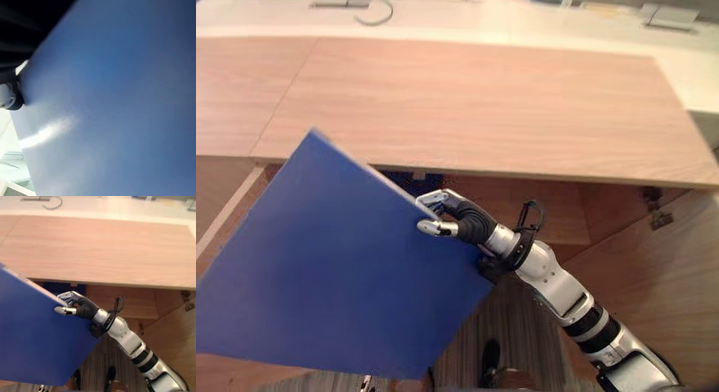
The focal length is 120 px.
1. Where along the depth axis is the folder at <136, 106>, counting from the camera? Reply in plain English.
59 mm or so.
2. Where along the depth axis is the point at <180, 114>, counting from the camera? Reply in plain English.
51 mm or so.
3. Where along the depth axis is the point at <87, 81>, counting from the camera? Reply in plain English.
61 mm or so.
